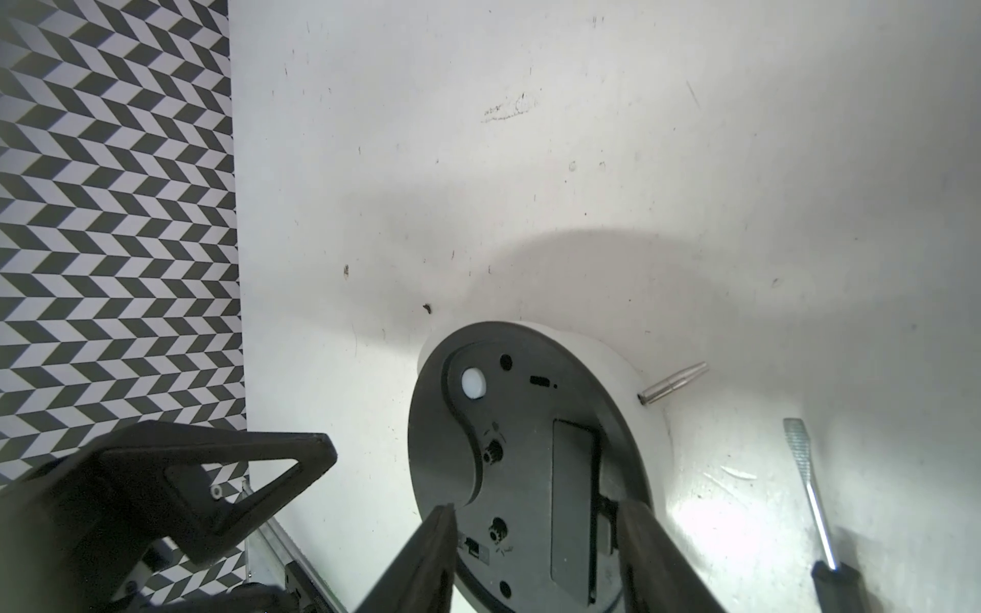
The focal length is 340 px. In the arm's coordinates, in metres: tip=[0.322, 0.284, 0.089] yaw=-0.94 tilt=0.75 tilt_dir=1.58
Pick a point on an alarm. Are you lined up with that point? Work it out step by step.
Alarm: pixel (530, 451)
Spot straight below the gripper: (548, 474)
Offset right in the image: about -0.007 m
Offset up in the image: about 0.005 m
Image right, in the arm's axes = (cos(yaw), sin(yaw)) = (cos(-0.94), sin(-0.94)) = (0.590, -0.808)
Image up, in the arm's axes = (-sin(yaw), cos(yaw)) = (0.808, 0.590)
Move = offset right * image right + offset up * image up = -0.007 * (0.590, -0.808) + 0.005 * (0.808, 0.590) = (0.000, 0.009) m
Target = tip + move = (0.322, 0.284) + (0.000, 0.009) = (0.322, 0.293) m
Distance to move = sqrt(0.000^2 + 0.009^2) = 0.009 m
Lined up (within 0.02 m)? 0.009 < 0.02, so yes
